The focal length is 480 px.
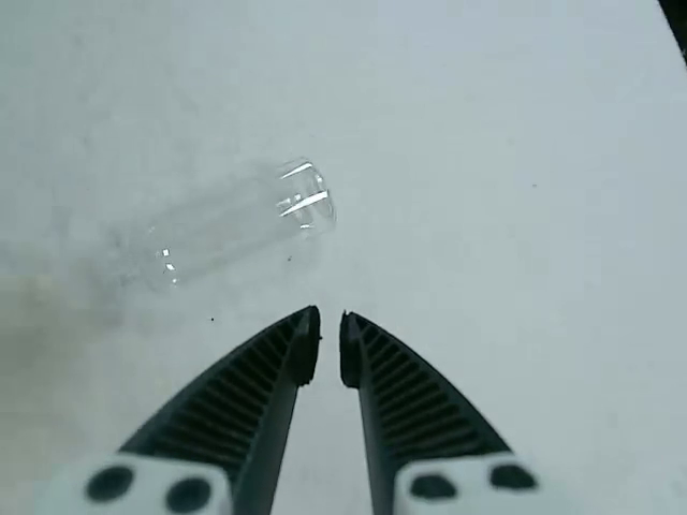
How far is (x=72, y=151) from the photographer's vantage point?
25.2cm

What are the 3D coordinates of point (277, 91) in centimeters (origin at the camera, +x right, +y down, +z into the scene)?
(-4.6, -10.0, 29.1)

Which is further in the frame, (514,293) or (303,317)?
(514,293)

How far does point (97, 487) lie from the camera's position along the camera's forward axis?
7.3 cm

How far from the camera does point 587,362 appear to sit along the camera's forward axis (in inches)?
11.94

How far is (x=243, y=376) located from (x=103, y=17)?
26.4 centimetres

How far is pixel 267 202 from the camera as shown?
273 millimetres

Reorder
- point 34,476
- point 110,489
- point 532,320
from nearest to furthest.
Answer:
1. point 110,489
2. point 34,476
3. point 532,320

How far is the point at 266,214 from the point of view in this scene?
10.67 inches

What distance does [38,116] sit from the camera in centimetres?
25.2

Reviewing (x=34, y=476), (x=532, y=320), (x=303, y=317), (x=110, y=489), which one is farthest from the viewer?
(x=532, y=320)

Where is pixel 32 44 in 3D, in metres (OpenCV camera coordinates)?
(-0.174, -0.116, 0.261)

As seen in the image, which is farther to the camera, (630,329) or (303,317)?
(630,329)

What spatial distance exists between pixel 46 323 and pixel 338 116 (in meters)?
0.19

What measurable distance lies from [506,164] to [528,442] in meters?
0.17

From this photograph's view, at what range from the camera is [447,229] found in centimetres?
29.7

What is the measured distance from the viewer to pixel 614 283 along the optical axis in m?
0.32

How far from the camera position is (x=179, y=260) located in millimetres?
254

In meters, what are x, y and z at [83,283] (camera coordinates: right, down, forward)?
(-0.133, 0.013, 0.239)

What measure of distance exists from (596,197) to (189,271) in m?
0.27

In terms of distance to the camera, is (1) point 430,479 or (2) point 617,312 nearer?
(1) point 430,479

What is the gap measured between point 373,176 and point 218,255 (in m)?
0.10

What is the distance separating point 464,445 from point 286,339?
0.172 feet
